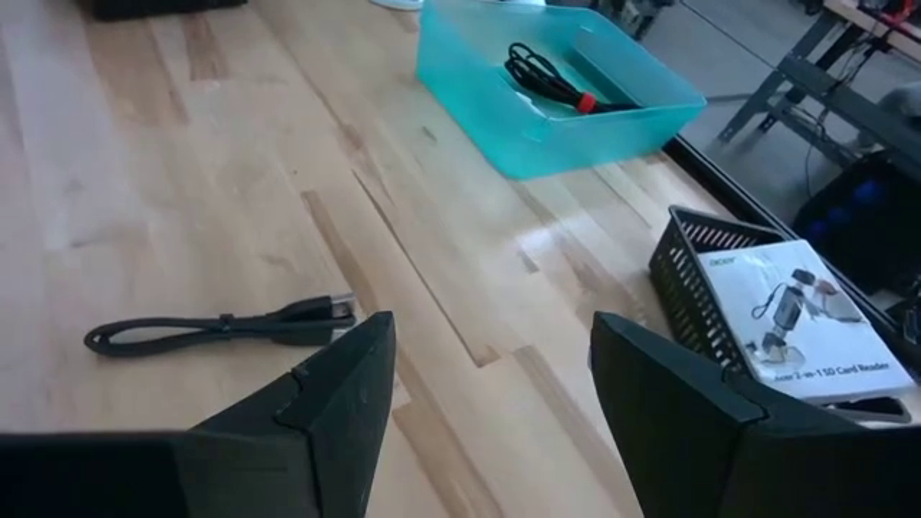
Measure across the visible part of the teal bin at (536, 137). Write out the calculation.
Real span ≈ 27.9 cm
Edge pixels: (423, 82), (703, 106)
Span in pixels = √((703 - 423)² + (106 - 82)²) = 281 px
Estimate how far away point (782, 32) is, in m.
4.323
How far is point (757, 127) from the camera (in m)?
3.083
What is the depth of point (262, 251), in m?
0.268
